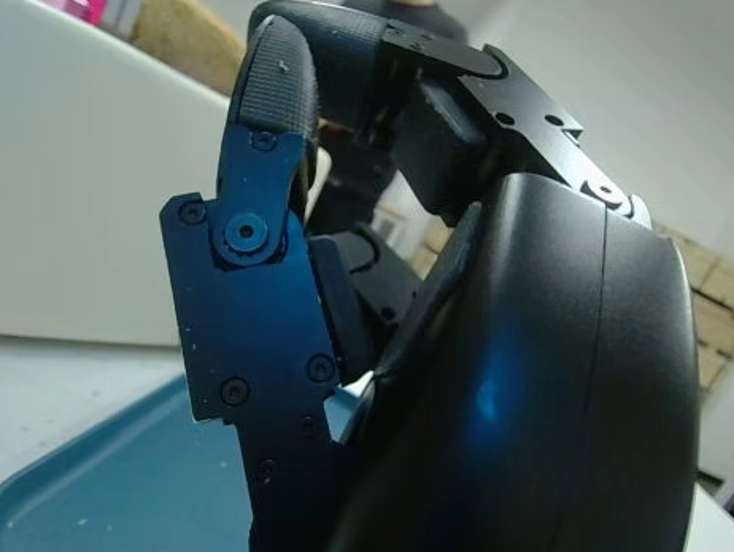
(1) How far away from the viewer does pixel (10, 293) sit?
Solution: It's roughly 25.9 cm from the lens.
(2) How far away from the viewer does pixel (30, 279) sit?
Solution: It's roughly 26.2 cm from the lens.
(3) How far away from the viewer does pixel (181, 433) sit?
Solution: It's roughly 26.4 cm from the lens.
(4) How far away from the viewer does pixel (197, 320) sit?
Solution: It's roughly 7.1 cm from the lens.
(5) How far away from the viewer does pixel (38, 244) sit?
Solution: It's roughly 25.7 cm from the lens.
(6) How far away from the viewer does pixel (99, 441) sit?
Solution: It's roughly 22.7 cm from the lens.
